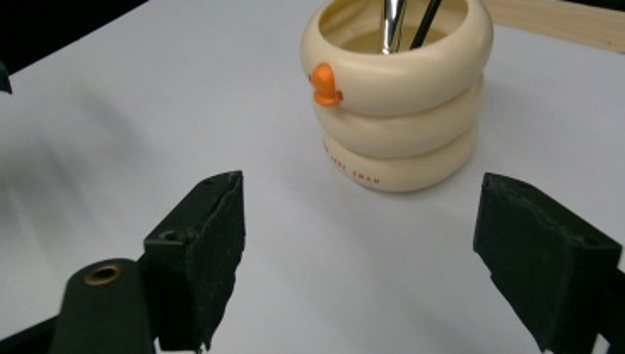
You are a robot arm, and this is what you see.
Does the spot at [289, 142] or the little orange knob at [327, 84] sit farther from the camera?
the spot at [289, 142]

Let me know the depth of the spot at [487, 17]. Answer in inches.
7.1 inches

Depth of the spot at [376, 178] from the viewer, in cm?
22.3 centimetres

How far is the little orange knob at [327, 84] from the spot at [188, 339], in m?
0.136 metres

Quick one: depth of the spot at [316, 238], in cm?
23.2 centimetres

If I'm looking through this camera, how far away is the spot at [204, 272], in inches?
2.9 inches

